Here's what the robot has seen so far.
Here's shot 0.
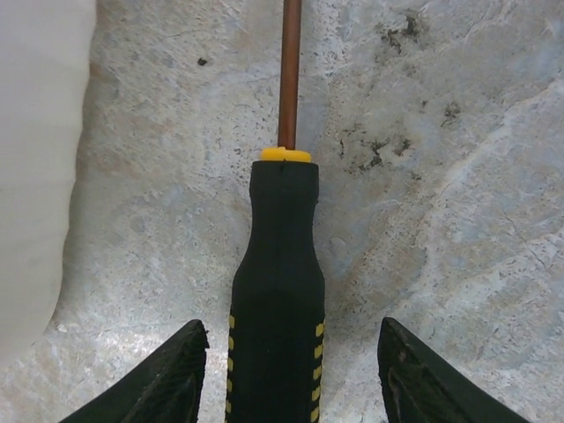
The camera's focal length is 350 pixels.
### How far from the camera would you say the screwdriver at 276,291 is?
The screwdriver at 276,291 sits about 8.3 centimeters away.

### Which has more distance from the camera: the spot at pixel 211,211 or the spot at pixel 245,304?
The spot at pixel 211,211 is deeper.

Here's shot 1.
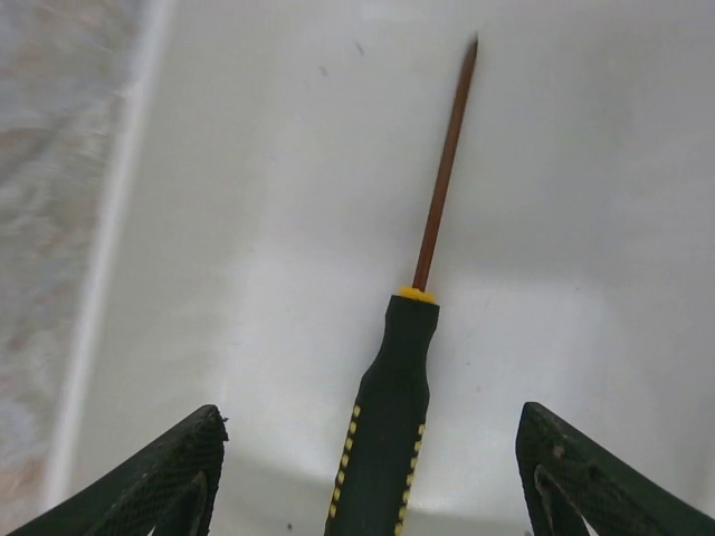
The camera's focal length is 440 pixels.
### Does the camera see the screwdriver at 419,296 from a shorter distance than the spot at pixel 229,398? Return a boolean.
true

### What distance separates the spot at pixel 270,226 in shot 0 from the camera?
I'd say 8.7 centimeters.

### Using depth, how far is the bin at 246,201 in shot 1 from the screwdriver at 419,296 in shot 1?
Close to 8.2 centimeters.

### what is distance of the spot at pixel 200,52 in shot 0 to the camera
Depth: 10.1 centimeters.

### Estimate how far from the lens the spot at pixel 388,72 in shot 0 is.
Approximately 9.6 centimeters.

